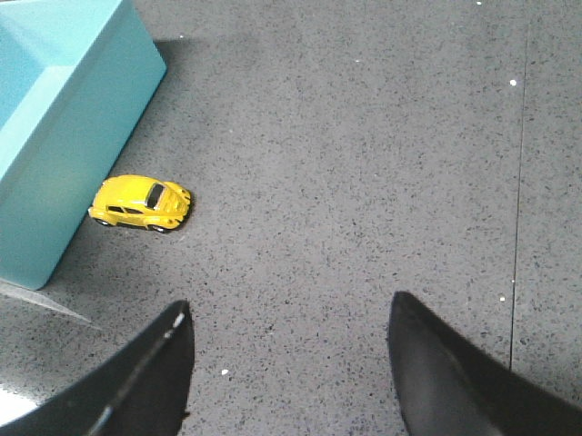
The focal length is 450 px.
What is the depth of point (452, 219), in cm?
34.5
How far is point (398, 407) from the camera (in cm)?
29.2
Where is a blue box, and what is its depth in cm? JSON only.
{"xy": [84, 67], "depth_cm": 43.5}
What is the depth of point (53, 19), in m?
0.546
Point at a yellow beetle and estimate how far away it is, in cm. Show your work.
Pixel: (134, 200)
Edge pixels: (95, 197), (189, 209)
Apparent span = sqrt((189 - 95)^2 + (209 - 197)^2) = 95 px
True span ≈ 9.4 cm
Depth = focal length * true span / apparent span = 450 * 9.4 / 95 = 44.5 cm
